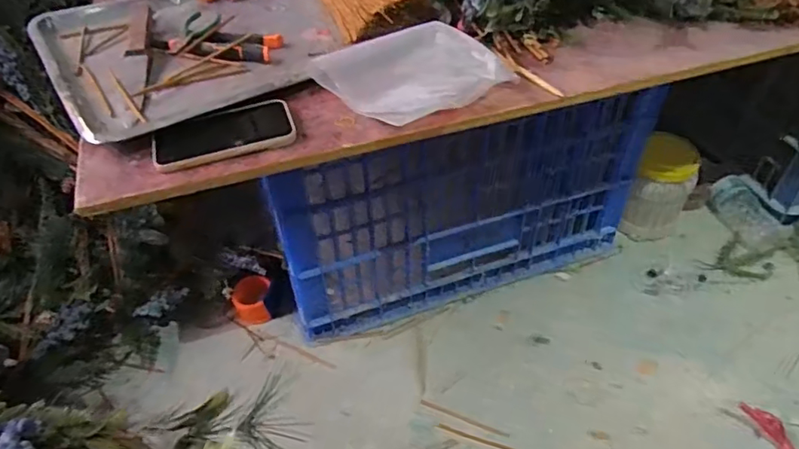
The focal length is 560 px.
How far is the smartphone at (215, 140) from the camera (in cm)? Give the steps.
Edges: (151, 151), (293, 119)
Physical span across the line of sight ≈ 15.7 cm
Apparent span = sqrt((293 - 151)^2 + (151 - 119)^2) = 146 px
Distance from the camera = focal length * physical span / apparent span = 560 * 15.7 / 146 = 60.2 cm
